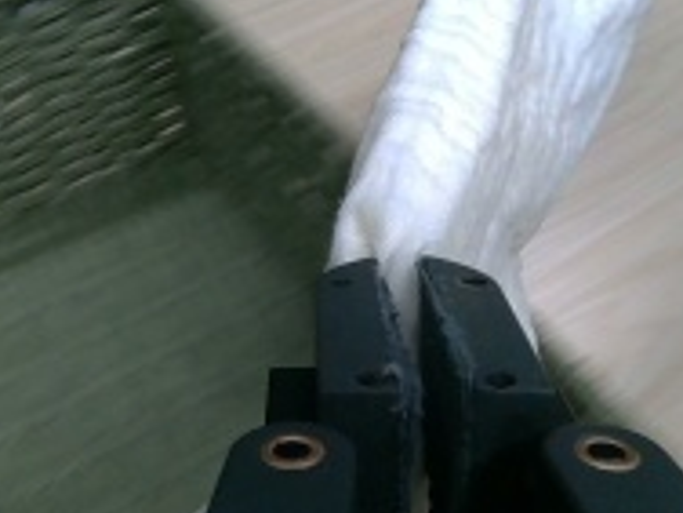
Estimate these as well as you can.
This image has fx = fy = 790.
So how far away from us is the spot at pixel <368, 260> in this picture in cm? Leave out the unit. 11.7
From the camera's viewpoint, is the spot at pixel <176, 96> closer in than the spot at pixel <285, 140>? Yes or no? no
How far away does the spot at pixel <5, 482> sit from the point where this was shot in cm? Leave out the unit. 30.7
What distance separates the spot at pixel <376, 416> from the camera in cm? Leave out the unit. 7.9
